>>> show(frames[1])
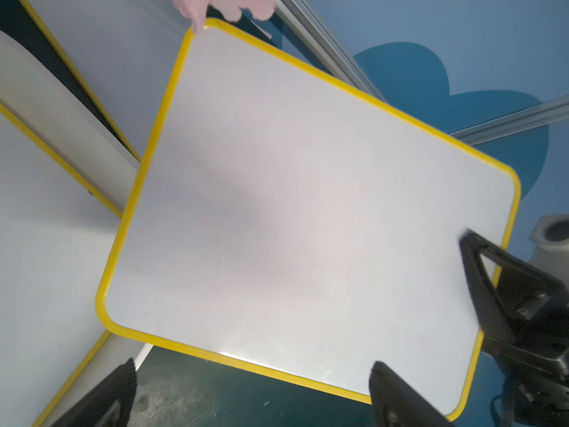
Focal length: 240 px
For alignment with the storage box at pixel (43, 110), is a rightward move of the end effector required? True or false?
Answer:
false
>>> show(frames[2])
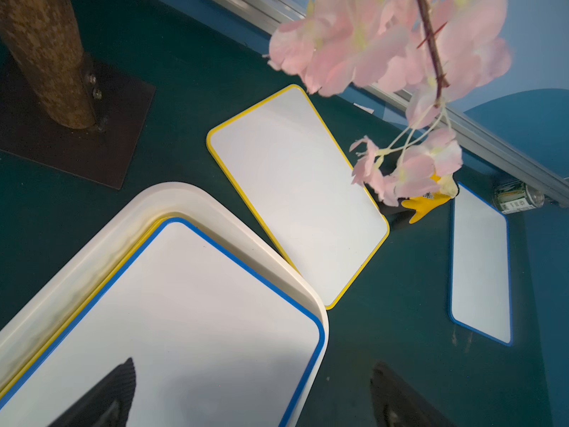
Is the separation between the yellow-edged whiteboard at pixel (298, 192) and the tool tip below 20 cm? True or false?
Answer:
false
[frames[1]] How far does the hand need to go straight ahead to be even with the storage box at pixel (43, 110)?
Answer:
15.1 cm
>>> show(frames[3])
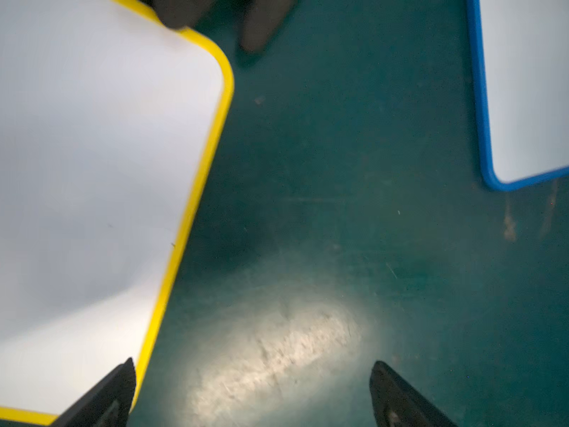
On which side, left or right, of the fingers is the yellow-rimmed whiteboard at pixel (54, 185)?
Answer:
left
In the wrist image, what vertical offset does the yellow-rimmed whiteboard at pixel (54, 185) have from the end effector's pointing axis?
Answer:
4.9 cm up
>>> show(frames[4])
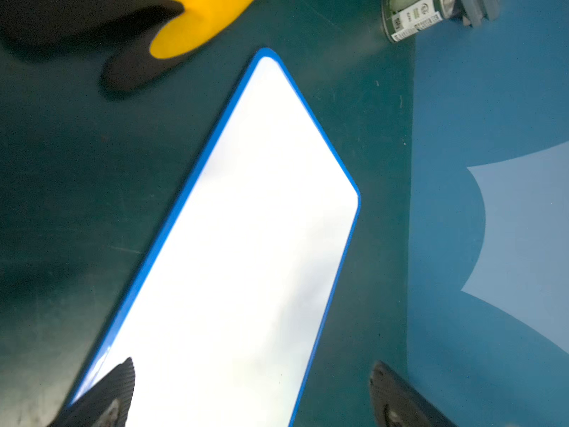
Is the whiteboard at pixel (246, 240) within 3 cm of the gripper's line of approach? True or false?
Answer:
true
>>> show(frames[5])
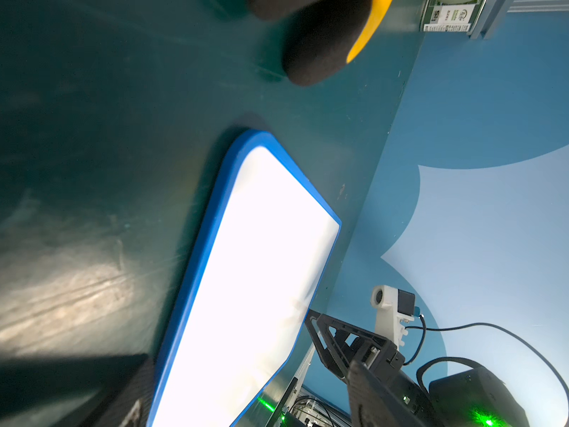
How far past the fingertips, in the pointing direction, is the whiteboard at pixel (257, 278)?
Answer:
6.1 cm
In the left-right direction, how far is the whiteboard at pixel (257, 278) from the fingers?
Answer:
0.3 cm right
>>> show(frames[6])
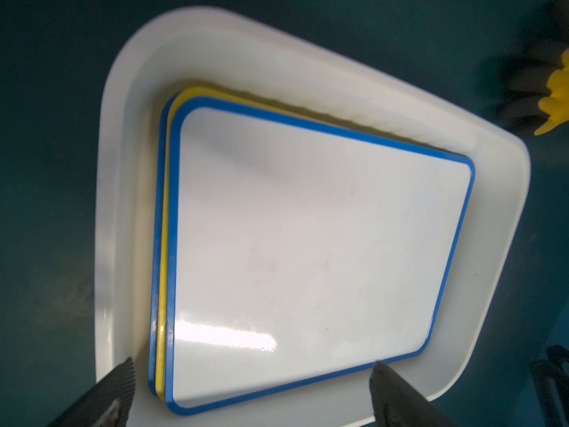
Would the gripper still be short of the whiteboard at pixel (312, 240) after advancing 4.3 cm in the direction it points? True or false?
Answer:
true
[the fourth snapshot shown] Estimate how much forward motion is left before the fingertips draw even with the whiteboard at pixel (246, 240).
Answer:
10.4 cm
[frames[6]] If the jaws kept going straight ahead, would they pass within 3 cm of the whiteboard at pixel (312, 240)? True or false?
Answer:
false
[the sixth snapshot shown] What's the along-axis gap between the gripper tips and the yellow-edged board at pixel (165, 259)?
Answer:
6.7 cm
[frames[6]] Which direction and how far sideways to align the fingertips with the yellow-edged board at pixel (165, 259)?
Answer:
5.6 cm left
